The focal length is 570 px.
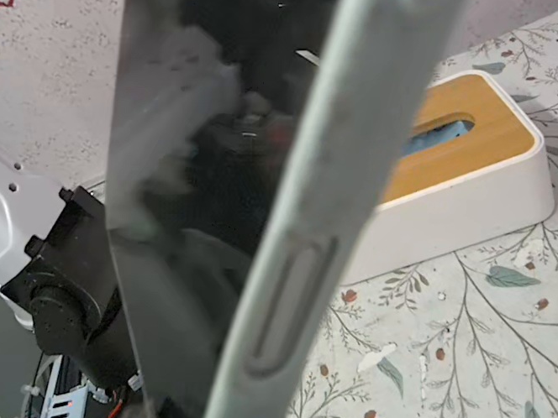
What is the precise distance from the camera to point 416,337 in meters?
0.42

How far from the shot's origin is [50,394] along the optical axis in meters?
0.50

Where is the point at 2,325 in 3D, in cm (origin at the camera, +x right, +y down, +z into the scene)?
(-30.4, 11.6, 60.0)

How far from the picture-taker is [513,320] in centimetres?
40.5

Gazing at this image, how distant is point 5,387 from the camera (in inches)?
20.91

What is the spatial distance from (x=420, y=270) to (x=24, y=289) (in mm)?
291

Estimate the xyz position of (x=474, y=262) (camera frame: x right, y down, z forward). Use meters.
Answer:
(0.138, 0.032, 0.445)

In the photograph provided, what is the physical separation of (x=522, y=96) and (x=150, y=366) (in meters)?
0.53

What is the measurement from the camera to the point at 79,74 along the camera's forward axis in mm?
663

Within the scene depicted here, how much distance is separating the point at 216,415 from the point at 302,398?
350 mm

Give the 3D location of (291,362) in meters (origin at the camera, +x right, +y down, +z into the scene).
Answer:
(0.001, 0.017, 0.074)

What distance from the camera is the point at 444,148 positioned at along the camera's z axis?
0.45m

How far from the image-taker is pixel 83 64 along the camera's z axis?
0.66 metres

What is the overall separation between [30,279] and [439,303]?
0.939 ft

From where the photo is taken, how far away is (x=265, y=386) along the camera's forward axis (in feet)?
0.25

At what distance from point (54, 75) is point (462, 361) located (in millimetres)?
534

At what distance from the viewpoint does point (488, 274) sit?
0.43 metres
